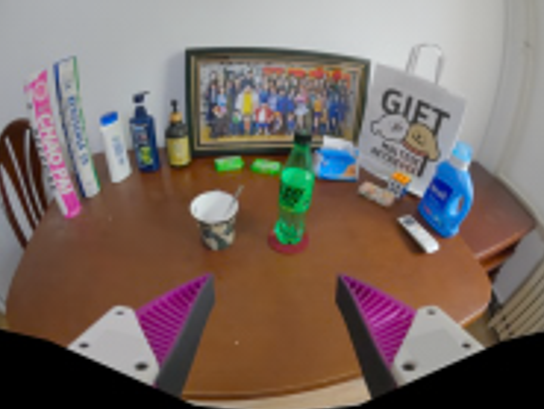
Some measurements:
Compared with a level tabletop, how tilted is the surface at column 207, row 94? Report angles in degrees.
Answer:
78
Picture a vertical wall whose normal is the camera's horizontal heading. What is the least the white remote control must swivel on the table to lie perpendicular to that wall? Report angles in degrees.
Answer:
17
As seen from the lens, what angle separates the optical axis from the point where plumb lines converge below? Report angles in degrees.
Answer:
51
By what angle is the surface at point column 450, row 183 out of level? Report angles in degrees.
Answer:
87
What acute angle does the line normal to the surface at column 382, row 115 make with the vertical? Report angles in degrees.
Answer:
88
